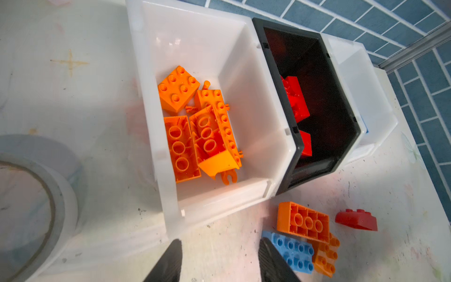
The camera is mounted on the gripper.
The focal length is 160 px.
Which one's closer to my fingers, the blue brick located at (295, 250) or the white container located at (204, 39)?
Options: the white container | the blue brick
the blue brick
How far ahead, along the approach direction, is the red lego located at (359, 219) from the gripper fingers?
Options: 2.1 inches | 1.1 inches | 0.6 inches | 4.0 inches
4.0 inches
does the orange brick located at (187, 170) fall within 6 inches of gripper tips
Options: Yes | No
Yes
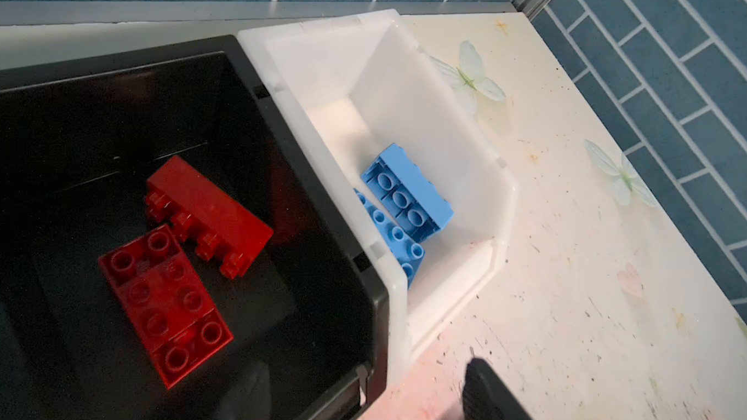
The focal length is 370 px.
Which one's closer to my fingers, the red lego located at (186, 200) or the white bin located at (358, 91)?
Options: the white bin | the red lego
the red lego
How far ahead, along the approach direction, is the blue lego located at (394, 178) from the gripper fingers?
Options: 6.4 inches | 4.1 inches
6.4 inches
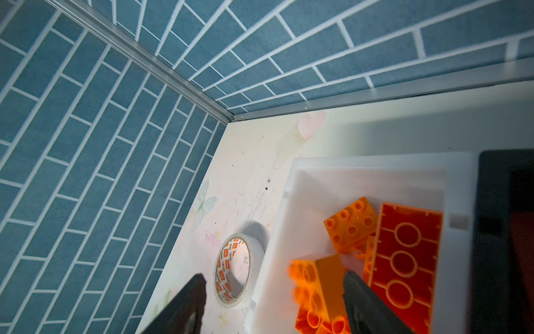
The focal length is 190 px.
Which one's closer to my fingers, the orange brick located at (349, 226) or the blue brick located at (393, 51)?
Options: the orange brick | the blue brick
the orange brick
